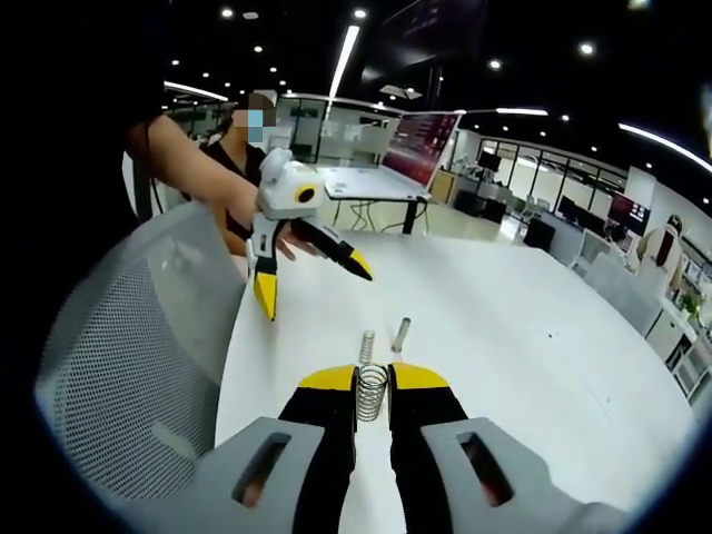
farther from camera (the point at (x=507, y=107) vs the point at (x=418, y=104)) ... point at (x=418, y=104)
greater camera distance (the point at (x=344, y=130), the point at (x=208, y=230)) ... point at (x=344, y=130)
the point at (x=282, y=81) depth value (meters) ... 4.15
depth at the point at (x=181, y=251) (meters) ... 0.25
